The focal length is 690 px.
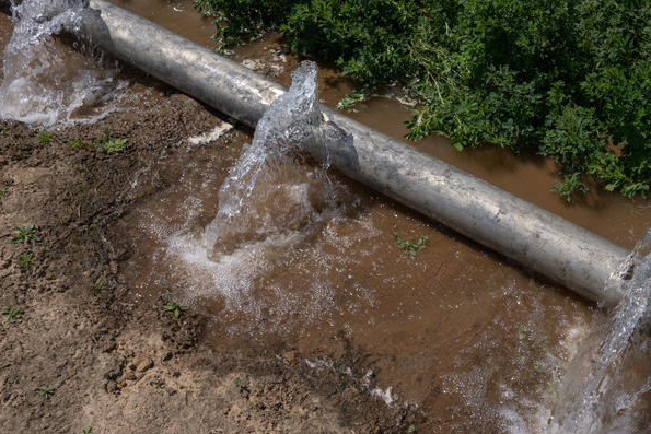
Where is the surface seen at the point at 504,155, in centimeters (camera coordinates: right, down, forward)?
(154, -52, 579)

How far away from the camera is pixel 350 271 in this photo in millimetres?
5113

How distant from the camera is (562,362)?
4.52 meters

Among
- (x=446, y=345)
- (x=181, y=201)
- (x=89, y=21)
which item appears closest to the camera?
(x=446, y=345)

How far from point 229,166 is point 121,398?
2213mm

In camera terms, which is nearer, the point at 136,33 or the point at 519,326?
the point at 519,326

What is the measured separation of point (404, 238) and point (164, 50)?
111 inches

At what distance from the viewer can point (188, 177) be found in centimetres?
583

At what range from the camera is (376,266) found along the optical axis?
5143 mm

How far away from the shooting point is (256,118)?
5776 millimetres

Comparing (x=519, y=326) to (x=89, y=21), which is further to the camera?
(x=89, y=21)

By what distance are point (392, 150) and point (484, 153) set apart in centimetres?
104

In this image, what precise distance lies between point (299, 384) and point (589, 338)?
198 centimetres

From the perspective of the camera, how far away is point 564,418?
166 inches

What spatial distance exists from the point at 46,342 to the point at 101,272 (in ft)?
2.11

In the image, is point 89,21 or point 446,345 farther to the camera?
point 89,21

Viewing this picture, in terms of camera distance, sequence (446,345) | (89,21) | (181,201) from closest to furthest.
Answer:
(446,345), (181,201), (89,21)

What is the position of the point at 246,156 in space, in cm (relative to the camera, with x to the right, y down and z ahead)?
(-60, -47, 541)

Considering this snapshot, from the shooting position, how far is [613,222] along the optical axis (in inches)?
208

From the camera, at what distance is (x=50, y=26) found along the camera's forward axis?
6666 mm

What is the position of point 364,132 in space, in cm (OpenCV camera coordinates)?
(31, -66, 535)

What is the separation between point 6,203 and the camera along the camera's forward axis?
5538mm

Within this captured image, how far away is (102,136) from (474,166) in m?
3.22
